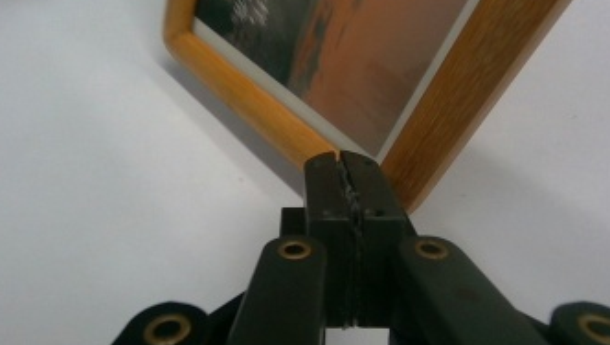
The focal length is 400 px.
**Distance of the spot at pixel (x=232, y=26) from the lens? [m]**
0.145 meters

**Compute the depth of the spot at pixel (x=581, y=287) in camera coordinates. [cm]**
12.5 centimeters

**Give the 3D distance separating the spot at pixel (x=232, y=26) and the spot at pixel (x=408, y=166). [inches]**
3.5 inches

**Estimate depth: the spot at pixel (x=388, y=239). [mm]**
73 millimeters

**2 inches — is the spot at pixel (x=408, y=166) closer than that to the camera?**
No

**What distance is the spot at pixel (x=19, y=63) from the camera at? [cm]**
17.2 centimeters

